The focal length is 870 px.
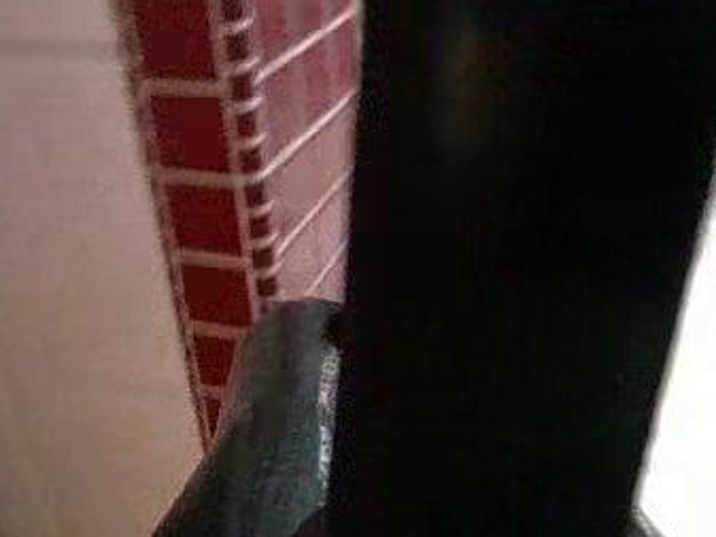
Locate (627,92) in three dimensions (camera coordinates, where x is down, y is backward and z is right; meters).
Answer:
(-0.010, -0.049, 0.015)

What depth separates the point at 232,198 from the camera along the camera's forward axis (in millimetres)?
472

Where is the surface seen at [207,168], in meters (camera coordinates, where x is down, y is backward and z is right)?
(-0.054, -0.469, -0.082)

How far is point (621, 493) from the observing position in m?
0.055

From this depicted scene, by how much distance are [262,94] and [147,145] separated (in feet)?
0.239

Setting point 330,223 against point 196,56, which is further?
point 330,223

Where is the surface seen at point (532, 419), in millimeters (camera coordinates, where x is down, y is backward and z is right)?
(10, -54, 11)

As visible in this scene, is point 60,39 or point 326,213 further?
point 326,213

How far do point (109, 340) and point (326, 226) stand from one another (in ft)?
0.546

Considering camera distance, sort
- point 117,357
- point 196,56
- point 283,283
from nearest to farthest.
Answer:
point 196,56 < point 283,283 < point 117,357

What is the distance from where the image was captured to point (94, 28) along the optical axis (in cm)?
45.3

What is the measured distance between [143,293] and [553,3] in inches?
20.20

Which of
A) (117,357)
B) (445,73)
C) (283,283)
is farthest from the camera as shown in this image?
(117,357)

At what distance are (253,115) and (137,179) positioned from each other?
8.8 cm

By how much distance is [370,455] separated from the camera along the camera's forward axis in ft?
0.188

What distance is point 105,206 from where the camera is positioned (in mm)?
515

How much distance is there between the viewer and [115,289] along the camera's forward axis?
1.795ft

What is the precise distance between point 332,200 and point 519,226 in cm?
52.1

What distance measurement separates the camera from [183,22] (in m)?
0.430

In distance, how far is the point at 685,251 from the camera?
0.168 feet

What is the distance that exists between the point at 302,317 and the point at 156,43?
1.250 feet

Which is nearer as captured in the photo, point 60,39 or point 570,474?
point 570,474

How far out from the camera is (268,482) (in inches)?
2.69
